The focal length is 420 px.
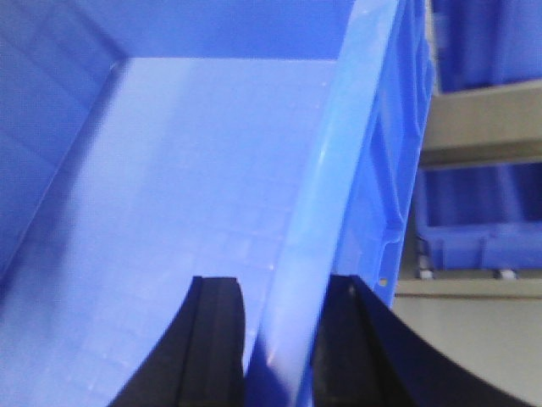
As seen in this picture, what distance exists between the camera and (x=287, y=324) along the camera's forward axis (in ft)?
0.349

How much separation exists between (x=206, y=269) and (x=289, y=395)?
201mm

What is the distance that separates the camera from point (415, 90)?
0.845 ft

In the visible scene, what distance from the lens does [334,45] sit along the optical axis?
1.033 feet

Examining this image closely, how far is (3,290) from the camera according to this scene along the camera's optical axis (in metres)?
0.345

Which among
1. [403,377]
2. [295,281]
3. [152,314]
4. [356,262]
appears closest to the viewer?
[403,377]

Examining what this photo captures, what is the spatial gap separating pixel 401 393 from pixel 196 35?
1.130 feet

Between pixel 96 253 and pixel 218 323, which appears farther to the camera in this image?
pixel 96 253

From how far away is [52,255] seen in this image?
0.352m

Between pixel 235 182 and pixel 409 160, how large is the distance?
5.08 inches

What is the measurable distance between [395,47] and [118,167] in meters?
0.268

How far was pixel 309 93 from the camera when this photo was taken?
1.068 ft

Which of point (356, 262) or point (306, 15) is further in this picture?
point (306, 15)

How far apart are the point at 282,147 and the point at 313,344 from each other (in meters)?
0.232

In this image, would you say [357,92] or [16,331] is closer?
[357,92]

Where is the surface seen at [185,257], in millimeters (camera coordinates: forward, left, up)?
(305, 62, -50)

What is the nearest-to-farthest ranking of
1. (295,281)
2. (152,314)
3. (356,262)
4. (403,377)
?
(403,377) < (295,281) < (356,262) < (152,314)

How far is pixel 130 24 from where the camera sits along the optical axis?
1.219 ft

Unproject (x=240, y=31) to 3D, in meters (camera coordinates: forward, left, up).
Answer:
(0.337, 0.024, 0.128)

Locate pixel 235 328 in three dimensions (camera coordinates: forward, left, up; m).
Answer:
(0.089, 0.007, -0.030)

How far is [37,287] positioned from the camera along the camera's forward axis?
13.32 inches

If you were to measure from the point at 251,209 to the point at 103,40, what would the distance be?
0.765ft

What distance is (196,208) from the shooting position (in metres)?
0.322
